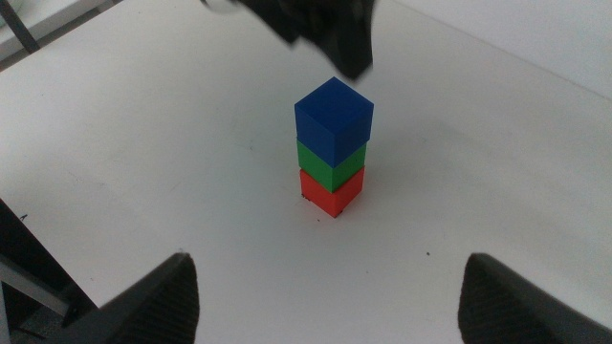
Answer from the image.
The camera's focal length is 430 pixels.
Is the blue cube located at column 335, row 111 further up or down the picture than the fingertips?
Up
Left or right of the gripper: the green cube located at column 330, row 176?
Right
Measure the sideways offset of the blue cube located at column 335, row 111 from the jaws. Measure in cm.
Right by 1.7 centimeters
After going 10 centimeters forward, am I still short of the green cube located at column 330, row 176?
Yes
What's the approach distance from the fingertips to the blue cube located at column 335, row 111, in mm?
262 millimeters
